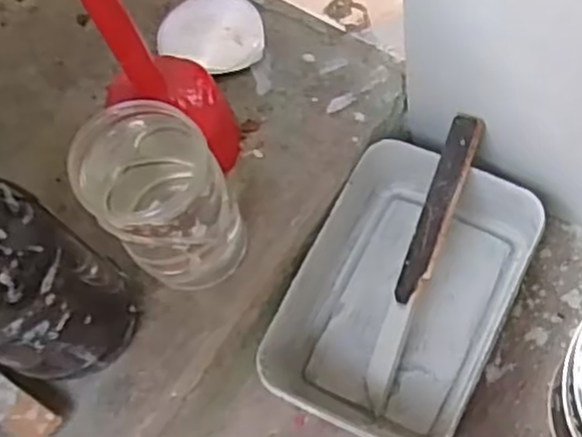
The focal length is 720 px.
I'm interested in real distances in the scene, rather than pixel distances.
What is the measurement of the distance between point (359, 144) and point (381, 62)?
0.09 m

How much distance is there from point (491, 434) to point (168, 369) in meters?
0.31

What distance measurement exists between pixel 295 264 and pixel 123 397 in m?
0.19

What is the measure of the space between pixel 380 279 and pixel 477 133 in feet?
0.61

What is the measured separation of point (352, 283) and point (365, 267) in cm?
2.2

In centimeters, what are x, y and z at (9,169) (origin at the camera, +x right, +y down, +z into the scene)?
(-26.0, -4.3, 74.9)

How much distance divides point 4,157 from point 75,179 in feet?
0.76

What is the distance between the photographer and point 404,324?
683mm

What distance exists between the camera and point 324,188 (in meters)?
0.69

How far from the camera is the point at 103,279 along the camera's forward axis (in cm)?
64.1

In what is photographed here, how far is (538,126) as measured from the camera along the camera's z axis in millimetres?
631

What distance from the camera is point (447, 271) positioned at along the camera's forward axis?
2.382 ft

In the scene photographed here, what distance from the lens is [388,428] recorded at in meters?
0.69

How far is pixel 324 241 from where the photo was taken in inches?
30.37

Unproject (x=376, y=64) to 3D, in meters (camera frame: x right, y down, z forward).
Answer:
(0.089, -0.154, 0.735)

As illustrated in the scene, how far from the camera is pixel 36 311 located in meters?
0.53

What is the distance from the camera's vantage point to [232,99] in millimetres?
752

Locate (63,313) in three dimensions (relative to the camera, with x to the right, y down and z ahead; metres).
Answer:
(-0.158, 0.069, 0.551)
